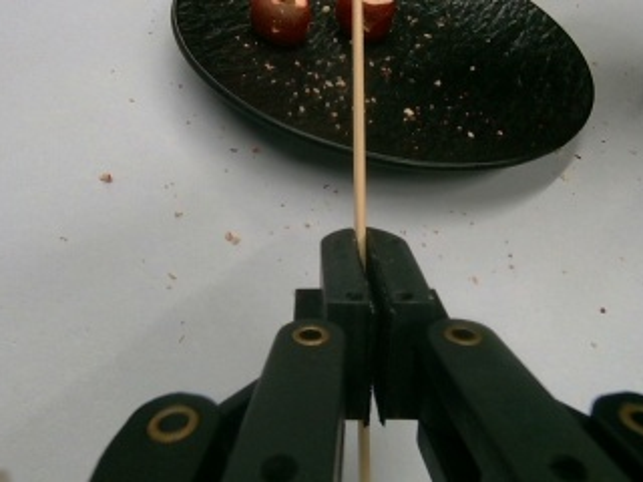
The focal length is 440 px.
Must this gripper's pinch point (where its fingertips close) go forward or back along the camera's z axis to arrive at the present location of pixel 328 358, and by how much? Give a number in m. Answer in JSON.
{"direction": "back", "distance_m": 0.048}

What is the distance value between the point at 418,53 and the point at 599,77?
0.12 metres

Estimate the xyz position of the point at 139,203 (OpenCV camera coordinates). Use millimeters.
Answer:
(-66, -14, 158)

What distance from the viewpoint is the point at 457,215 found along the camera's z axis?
0.18 m

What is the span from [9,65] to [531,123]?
235 mm

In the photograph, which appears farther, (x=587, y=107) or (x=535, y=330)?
(x=587, y=107)

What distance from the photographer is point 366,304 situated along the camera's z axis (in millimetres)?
78

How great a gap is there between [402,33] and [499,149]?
0.11 meters

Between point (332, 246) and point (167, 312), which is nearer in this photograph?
point (332, 246)

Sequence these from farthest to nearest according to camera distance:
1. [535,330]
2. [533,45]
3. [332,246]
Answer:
[533,45] > [535,330] > [332,246]

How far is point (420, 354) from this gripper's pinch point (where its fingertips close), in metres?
0.04

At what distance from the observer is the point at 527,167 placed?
0.20 meters

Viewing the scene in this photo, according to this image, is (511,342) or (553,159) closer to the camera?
(511,342)

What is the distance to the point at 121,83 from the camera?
0.644 ft

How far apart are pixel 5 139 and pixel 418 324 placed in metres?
0.17

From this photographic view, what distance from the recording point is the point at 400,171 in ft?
0.62

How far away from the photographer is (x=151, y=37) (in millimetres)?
221

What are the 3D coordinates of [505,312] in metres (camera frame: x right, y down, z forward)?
(0.064, 0.025, 0.154)

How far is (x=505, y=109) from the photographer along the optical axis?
0.21 meters

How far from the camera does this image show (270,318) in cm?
13.9

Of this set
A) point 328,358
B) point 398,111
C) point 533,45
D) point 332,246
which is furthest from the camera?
point 533,45

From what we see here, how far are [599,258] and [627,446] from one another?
0.14m

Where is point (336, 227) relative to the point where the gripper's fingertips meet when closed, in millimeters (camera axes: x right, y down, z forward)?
(-2, -12, 51)

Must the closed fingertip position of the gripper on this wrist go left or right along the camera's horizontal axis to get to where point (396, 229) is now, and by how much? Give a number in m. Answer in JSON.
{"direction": "right", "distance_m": 0.021}

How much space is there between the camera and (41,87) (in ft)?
0.61

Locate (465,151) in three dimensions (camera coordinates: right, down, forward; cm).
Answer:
(5.6, -3.5, 17.1)

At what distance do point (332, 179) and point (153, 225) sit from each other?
0.236ft
